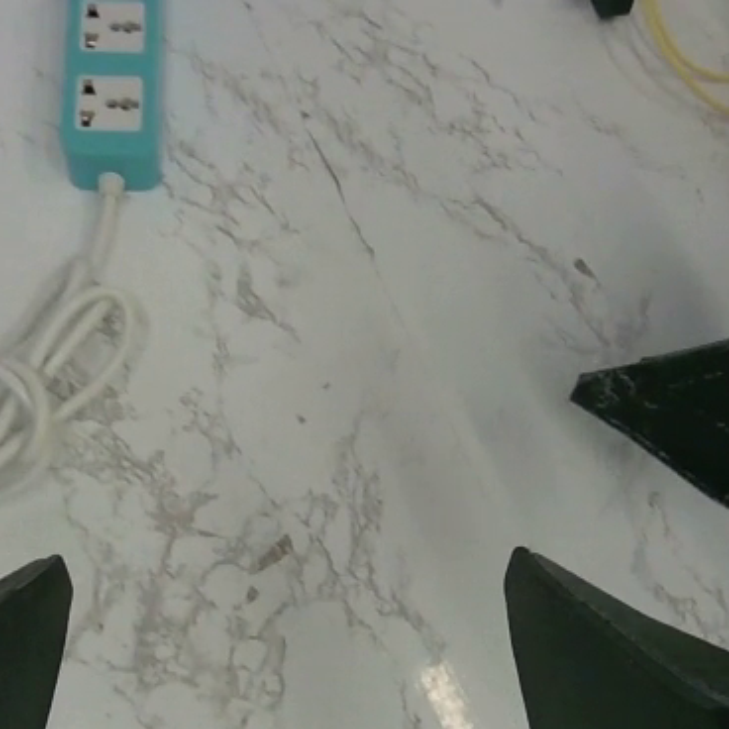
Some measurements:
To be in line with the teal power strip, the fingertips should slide 3.6 inches to the left.
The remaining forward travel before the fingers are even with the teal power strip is 13.0 inches.
